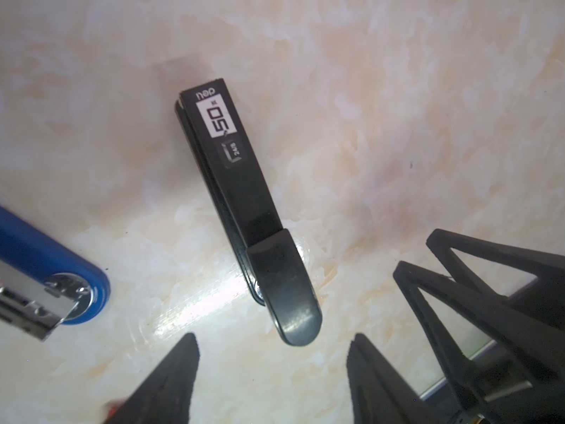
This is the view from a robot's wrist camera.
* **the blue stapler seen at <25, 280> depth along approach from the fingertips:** 1.5 in
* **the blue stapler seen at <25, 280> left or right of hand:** Left
